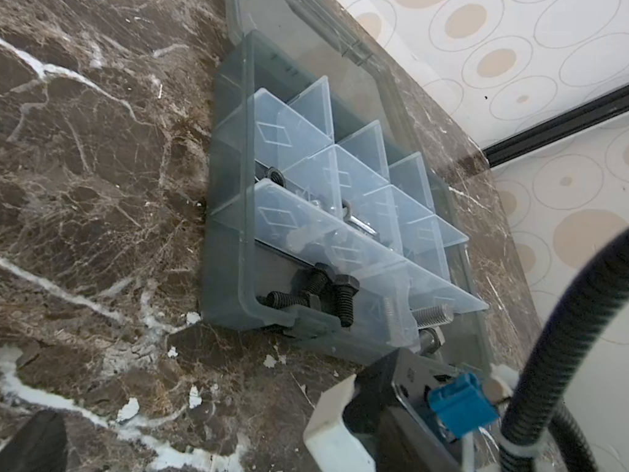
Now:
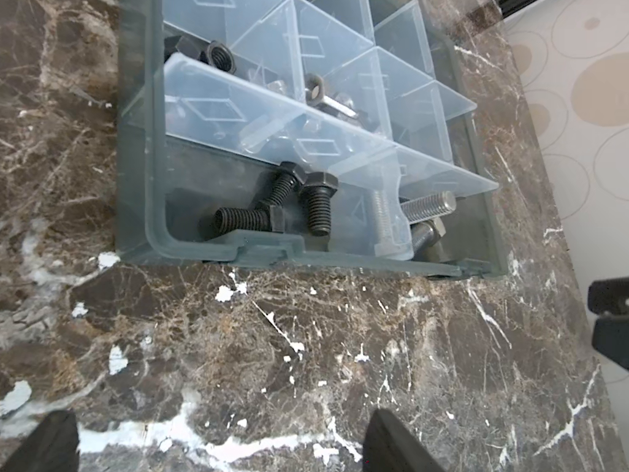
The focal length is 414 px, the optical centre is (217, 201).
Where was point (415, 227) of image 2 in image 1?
[420, 332]
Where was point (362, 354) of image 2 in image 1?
hidden
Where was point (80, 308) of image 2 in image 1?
[173, 351]
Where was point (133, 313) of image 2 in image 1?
[207, 363]
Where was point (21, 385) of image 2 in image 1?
[133, 401]
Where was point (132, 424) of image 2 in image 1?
[202, 452]
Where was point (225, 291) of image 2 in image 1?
[271, 359]
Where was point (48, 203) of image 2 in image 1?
[158, 269]
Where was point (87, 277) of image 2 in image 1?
[179, 329]
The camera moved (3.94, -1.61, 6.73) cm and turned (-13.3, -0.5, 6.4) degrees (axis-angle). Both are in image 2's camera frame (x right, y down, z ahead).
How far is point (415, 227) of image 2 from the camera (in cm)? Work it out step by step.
In image 1: (420, 332)
Lens distortion: small, but non-square pixels can throw off triangulation
Depth by eye ≈ 31.3 cm
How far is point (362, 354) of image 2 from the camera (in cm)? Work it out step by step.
In image 1: hidden, so can't triangulate
Depth by eye ≈ 26.4 cm
